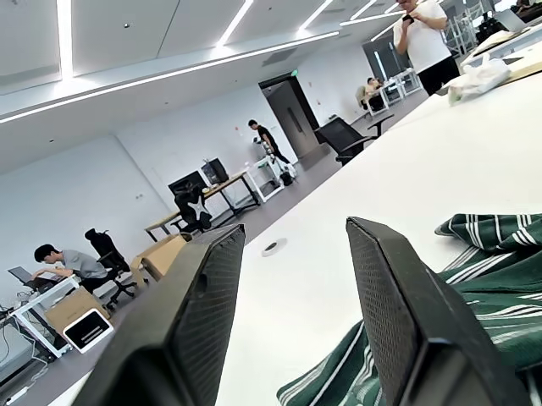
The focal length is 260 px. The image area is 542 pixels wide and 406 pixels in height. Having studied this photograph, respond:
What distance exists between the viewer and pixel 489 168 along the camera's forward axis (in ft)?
1.318

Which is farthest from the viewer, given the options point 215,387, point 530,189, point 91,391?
point 530,189

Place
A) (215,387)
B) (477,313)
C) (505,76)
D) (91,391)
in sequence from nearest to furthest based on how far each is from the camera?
(91,391)
(215,387)
(477,313)
(505,76)

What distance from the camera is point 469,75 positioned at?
2.828 ft

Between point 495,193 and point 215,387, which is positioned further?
point 495,193

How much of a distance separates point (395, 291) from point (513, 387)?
0.025m

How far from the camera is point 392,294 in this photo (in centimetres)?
6.2

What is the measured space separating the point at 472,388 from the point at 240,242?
7.3cm

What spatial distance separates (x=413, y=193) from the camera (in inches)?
17.93

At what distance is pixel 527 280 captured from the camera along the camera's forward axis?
200 millimetres

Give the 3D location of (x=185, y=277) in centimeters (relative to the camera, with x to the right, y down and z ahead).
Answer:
(-2.4, 1.5, 6.3)

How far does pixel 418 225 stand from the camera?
36.1 centimetres

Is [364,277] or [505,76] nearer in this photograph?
[364,277]

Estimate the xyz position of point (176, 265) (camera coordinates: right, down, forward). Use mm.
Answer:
(-28, 13, 67)

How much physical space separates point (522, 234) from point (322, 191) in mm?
526

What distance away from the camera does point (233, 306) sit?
3.34 inches

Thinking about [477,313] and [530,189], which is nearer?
[477,313]

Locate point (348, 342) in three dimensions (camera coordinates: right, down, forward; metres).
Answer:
(0.059, 0.112, 0.229)

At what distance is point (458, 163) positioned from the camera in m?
0.471

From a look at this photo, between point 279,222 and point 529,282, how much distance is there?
53.8cm

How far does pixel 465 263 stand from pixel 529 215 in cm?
7.7

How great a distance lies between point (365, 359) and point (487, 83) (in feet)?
3.122

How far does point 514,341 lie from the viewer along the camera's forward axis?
157mm
